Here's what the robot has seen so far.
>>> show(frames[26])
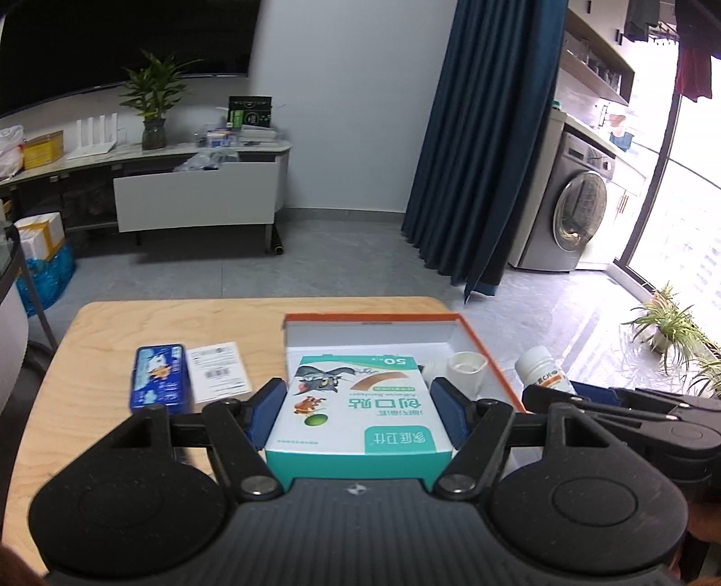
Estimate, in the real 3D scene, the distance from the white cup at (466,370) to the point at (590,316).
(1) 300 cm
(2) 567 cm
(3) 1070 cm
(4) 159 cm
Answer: 4
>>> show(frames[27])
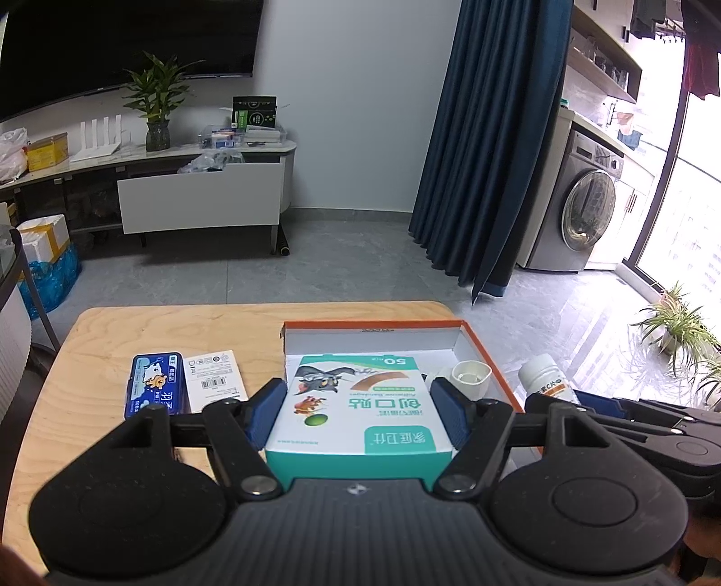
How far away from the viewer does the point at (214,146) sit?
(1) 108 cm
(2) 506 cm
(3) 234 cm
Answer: 1
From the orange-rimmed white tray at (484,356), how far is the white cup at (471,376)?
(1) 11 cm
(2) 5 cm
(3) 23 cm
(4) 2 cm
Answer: 2
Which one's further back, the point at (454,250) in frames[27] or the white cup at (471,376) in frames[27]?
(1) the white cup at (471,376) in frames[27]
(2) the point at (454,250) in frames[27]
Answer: 2
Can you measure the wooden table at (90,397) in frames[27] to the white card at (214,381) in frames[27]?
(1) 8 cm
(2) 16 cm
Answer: 2
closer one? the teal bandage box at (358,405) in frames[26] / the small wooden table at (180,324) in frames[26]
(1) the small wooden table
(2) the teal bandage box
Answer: 2
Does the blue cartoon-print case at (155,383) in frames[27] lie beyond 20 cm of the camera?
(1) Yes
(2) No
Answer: 1
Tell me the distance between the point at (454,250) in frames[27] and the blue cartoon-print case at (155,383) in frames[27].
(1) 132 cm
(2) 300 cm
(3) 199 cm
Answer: 1
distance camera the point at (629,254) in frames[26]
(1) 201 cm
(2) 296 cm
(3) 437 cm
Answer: 1
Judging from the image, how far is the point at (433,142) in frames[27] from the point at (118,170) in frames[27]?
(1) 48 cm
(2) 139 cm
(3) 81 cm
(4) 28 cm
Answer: 2
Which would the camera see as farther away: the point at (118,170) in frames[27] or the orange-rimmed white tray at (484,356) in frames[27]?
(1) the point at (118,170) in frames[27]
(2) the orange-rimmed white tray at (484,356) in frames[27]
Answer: 1
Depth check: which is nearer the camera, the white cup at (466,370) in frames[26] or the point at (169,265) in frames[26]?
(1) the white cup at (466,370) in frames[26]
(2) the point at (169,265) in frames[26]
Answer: 1
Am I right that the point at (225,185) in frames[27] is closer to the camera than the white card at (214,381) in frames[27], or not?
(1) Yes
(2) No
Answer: 2
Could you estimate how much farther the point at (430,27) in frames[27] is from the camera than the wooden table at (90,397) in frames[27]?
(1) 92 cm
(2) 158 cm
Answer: 1
